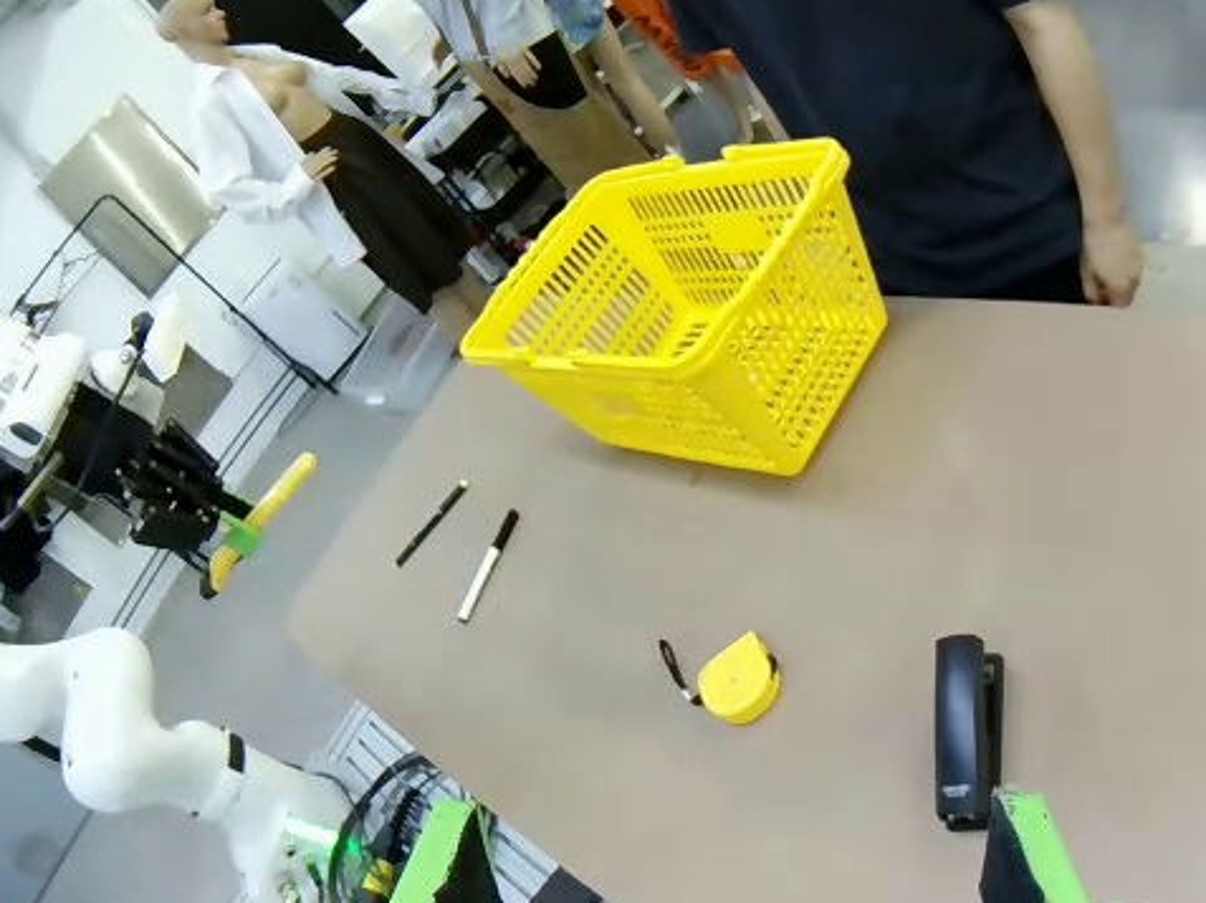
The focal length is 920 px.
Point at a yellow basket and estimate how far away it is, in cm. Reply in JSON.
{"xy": [683, 370], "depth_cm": 64.2}
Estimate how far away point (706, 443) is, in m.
0.791
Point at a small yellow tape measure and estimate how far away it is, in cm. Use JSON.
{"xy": [739, 684], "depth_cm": 66.7}
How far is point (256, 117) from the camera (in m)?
2.023
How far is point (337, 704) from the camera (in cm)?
262.0
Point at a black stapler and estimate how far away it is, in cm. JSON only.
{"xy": [969, 684], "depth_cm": 53.5}
